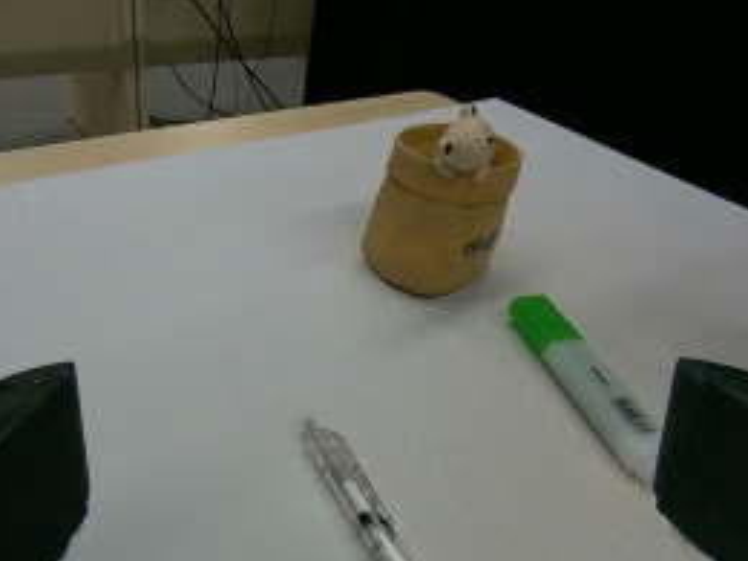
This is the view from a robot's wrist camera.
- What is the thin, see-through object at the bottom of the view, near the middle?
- It is a clear pen with a white part inside.
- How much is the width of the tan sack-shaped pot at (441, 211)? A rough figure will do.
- 7 cm
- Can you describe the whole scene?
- A white tabletop holds a tan pot with a small animal figure on its rim, a green-capped highlighter and a clear pen. Two dark gripper fingers show at the left and right edges. Behind the table there are some dark cables on one side and a black area on the other.
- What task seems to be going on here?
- Possibly putting pens into a holder
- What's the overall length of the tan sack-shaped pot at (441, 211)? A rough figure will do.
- 10 cm
